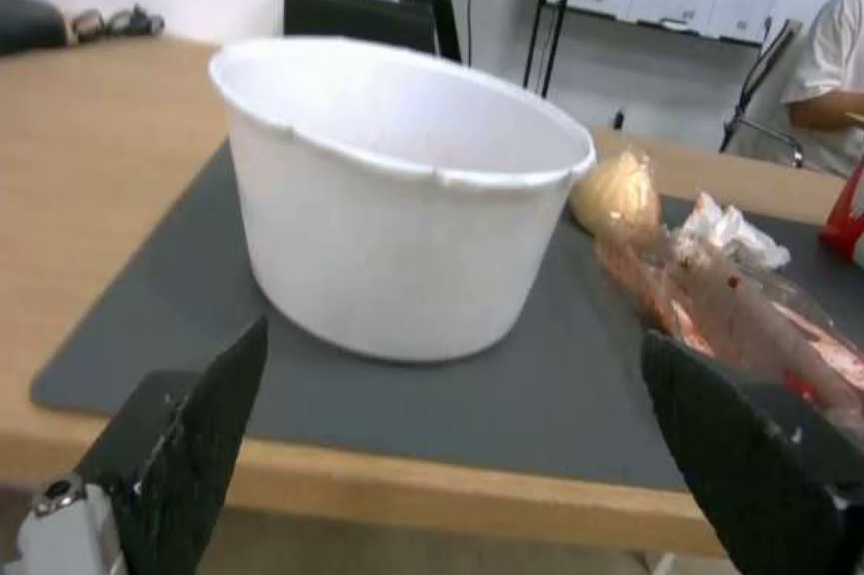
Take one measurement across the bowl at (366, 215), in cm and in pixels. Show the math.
Actual size ≈ 21.8 cm
Endpoints: (325, 341), (421, 52)
Size in pixels = √((421 − 325)² + (341 − 52)²) = 305 px
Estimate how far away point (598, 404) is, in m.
0.29
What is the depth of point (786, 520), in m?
0.08
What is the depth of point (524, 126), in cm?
35.1
